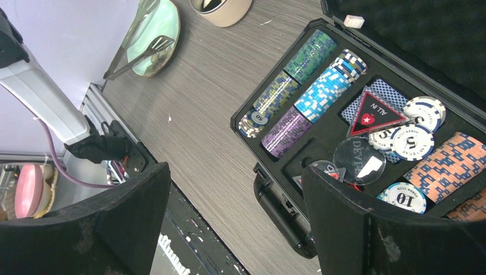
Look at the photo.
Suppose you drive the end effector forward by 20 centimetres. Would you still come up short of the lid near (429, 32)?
no
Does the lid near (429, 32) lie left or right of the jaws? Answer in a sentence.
Compared with the jaws, the lid near (429, 32) is off to the right.
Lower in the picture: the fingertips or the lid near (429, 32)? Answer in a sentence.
In the picture, the fingertips appear lower than the lid near (429, 32).
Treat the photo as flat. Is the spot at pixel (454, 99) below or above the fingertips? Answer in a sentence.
The spot at pixel (454, 99) appears above the fingertips in the photo.
